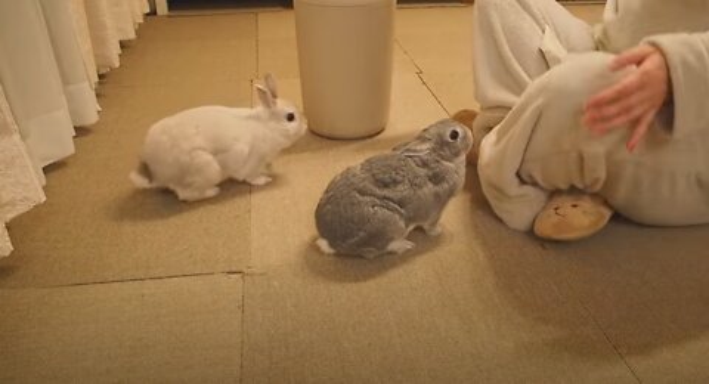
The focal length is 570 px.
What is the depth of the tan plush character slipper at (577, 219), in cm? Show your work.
Edges: (536, 216), (612, 215)
Physical span parallel to the image plane ≈ 11.7 cm
Span in pixels = √((612 - 536)² + (216 - 215)²) = 76 px
Distance from the camera = focal length · physical span / span in pixels = 570 · 11.7 / 76 = 87.8 cm
